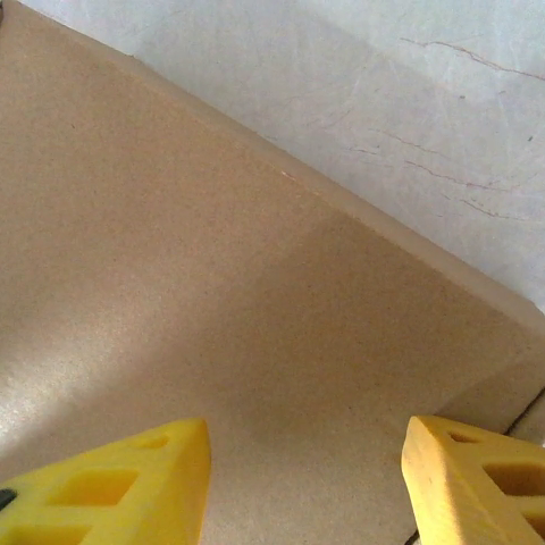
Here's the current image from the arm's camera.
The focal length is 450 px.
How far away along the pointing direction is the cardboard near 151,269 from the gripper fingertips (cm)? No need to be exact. 3 cm
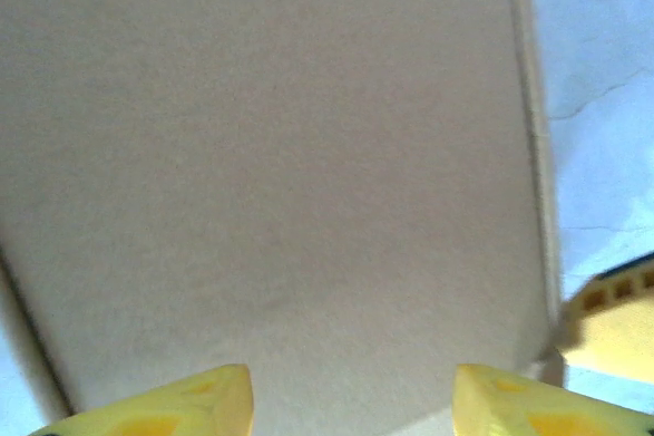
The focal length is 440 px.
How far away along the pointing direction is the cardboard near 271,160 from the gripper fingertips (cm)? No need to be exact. 4 cm
